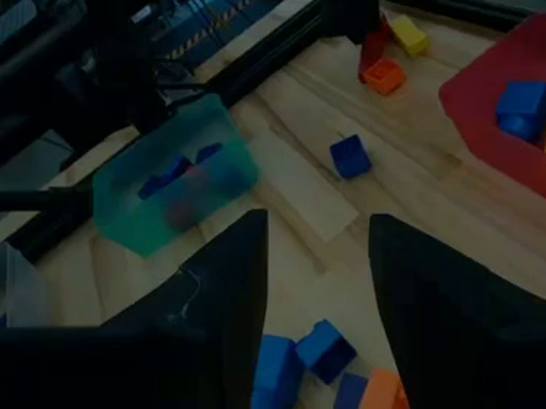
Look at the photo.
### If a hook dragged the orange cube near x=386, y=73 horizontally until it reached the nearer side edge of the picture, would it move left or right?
right

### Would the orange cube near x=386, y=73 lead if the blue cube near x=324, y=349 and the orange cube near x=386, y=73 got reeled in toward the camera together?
no

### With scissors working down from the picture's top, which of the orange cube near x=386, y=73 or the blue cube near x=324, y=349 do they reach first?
the orange cube

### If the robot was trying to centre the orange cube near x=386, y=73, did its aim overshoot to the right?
no

